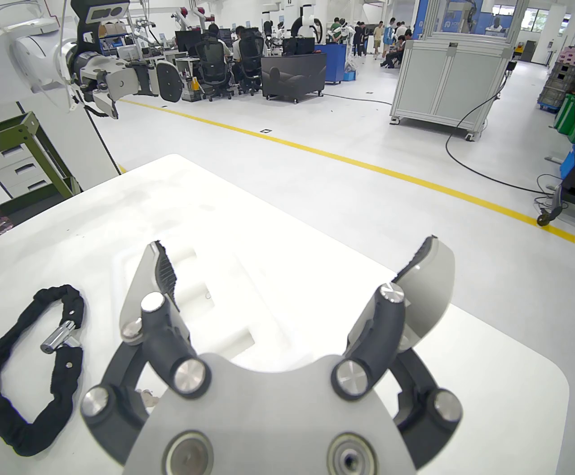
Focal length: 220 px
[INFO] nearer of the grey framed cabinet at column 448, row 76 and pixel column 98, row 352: Pixel column 98, row 352.
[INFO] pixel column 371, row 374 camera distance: 61 millimeters.
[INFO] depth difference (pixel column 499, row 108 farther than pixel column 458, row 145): 870 millimeters.
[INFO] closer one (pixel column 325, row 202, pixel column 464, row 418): Pixel column 464, row 418.
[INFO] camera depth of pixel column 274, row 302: 291 millimeters.
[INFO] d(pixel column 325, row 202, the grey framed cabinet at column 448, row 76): 1923 millimeters.
